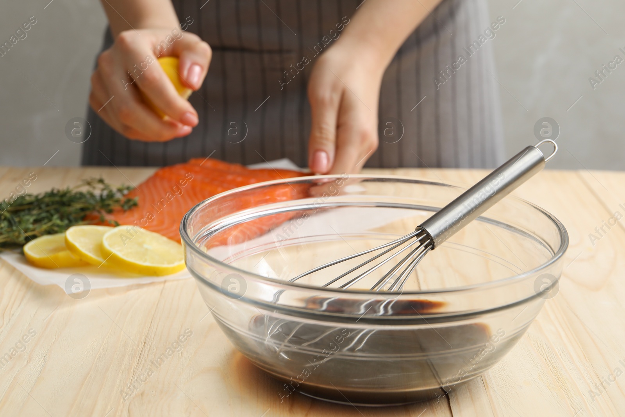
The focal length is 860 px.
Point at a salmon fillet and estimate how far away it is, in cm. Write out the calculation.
Location: (202, 186)
Edges: (89, 218), (307, 190)
Span in the image = sqrt((307 - 89)^2 + (218 - 190)^2) = 220 px
Actual span: about 20.8 cm
Distance = focal length * actual span / span in the image = 860 * 20.8 / 220 = 81.3 cm
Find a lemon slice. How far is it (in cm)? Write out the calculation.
Location: (142, 251)
Edges: (102, 241), (184, 261)
Span in the image = sqrt((184 - 102)^2 + (261 - 241)^2) = 84 px
Actual span: about 6.5 cm
Distance = focal length * actual span / span in the image = 860 * 6.5 / 84 = 66.5 cm
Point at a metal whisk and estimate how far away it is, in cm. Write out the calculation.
Location: (439, 225)
Edges: (291, 281), (556, 148)
Span in the image = sqrt((556 - 291)^2 + (281 - 148)^2) = 297 px
Actual span: about 16.8 cm
Distance = focal length * actual span / span in the image = 860 * 16.8 / 297 = 48.6 cm
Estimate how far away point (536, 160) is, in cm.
48.6
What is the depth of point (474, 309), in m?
0.42
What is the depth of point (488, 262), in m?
0.56
